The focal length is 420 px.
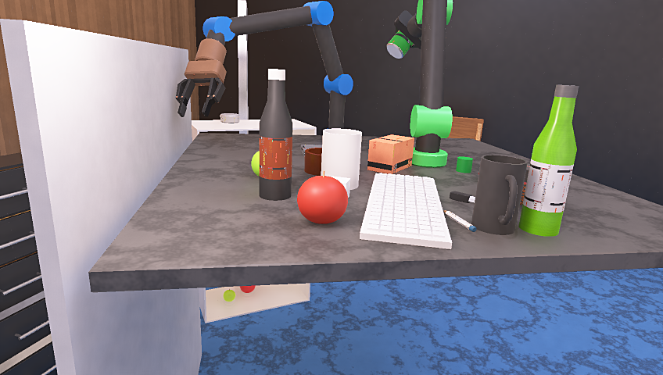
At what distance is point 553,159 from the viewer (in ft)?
2.051

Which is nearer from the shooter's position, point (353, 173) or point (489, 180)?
point (489, 180)

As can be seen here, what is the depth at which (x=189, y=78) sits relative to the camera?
3.629 feet

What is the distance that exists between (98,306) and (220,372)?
1147 mm

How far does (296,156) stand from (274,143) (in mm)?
401

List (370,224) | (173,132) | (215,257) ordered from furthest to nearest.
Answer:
(173,132) > (370,224) > (215,257)

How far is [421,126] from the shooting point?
1.062m

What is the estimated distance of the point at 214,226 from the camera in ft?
2.057

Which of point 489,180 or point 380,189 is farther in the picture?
point 380,189

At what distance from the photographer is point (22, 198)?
1373 millimetres

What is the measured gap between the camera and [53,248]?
0.459 meters

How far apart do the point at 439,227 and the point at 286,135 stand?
30.7cm

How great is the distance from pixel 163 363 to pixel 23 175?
2.815ft

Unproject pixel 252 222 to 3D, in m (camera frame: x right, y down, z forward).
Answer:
(-0.125, 0.055, 0.653)

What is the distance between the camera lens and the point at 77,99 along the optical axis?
1.675 ft

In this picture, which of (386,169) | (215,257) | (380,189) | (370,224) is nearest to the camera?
(215,257)

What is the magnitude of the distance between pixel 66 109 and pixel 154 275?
0.716 feet

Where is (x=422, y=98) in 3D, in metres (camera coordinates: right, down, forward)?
(0.237, -0.231, 1.083)

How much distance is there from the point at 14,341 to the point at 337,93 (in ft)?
4.402

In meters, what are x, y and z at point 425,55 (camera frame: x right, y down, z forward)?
(0.245, -0.345, 1.081)

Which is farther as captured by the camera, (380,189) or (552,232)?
(380,189)

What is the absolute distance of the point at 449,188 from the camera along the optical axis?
89.7 cm

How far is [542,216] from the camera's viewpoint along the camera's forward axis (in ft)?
2.131
